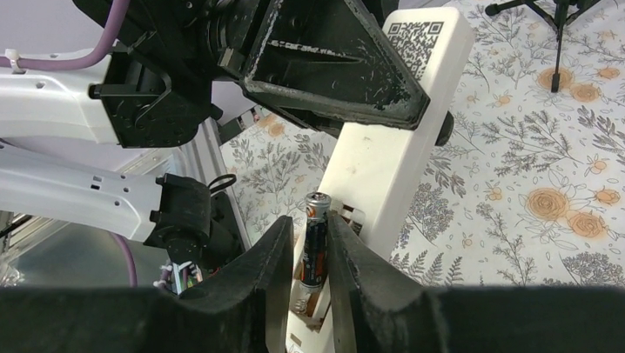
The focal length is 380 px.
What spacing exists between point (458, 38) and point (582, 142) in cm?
37.9

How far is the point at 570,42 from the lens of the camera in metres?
0.501

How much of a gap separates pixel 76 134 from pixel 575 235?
0.470m

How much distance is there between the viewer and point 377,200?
0.143 m

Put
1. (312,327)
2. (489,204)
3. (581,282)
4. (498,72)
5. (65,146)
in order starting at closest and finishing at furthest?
(312,327), (581,282), (489,204), (498,72), (65,146)

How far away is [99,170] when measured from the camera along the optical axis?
0.398 metres

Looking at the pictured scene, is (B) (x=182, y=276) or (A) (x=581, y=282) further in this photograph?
(B) (x=182, y=276)

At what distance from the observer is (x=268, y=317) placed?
0.080 m

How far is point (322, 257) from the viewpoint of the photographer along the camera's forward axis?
14.8cm

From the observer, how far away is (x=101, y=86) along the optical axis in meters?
0.269

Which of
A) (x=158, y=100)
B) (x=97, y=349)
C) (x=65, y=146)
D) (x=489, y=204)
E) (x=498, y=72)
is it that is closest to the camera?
(x=97, y=349)

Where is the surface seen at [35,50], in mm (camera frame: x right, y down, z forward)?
(-407, -185, 546)

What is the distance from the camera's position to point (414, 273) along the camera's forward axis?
1.392 ft

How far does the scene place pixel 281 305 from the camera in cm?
10.8

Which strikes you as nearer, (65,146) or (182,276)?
(182,276)

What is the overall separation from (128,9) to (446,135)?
195 millimetres

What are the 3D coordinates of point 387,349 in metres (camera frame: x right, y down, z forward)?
(0.010, 0.023, 0.051)

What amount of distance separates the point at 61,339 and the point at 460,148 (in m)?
0.502

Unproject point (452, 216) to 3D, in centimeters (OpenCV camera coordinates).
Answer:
(16.4, 4.7, 44.1)

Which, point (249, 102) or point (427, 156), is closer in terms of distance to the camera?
point (427, 156)

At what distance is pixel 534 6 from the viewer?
517mm

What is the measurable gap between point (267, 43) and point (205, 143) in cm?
54.1

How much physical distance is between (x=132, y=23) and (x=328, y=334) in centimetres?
21.3
